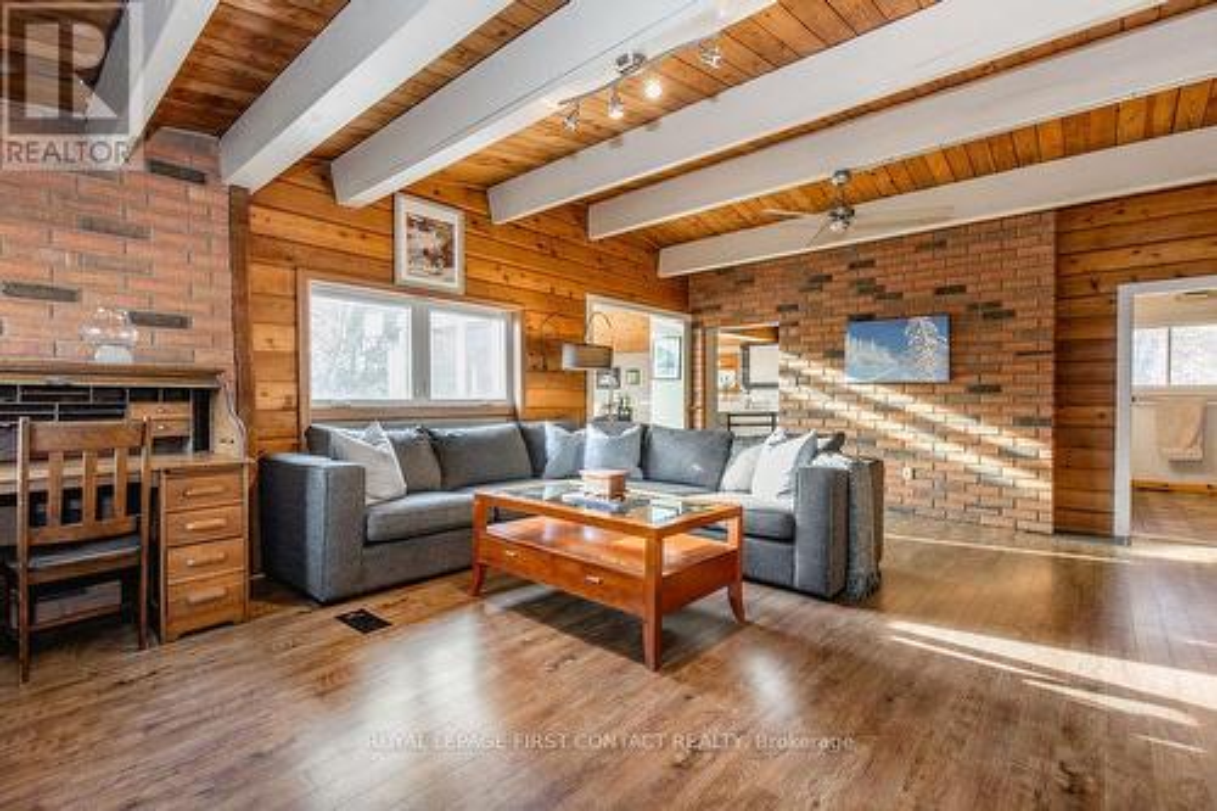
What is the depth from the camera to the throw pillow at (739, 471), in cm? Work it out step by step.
Edges: (754, 443), (737, 492)
Physical size across the line of sight: about 33.9 cm
Apparent size = sqrt((754 - 737)^2 + (492 - 443)^2) = 52 px
Focal length: about 590 px
Depth = focal length * physical size / apparent size = 590 * 33.9 / 52 = 384.6 cm
